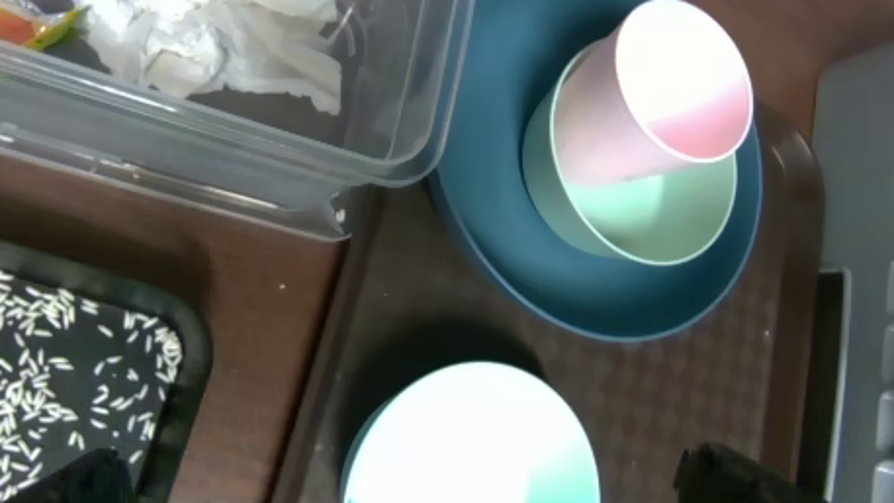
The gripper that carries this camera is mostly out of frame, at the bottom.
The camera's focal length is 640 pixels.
gap between jaw tips and the pale blue-white bowl seen at x=470, y=492?
Options: 9 inches | 3 inches | 6 inches
Answer: 9 inches
How much should the hand move up or down, in its own frame, to line up with the tissue seen at x=212, y=8?
Options: up: 2 inches | down: 2 inches
Answer: up: 2 inches
How far to go forward till I'm level with the tissue seen at x=212, y=8?
Options: 17 inches | 9 inches
Answer: 9 inches
Give the horizontal offset in the image from the fingertips to the tissue seen at x=212, y=8.
Options: right: 3 inches | left: 3 inches
Answer: left: 3 inches
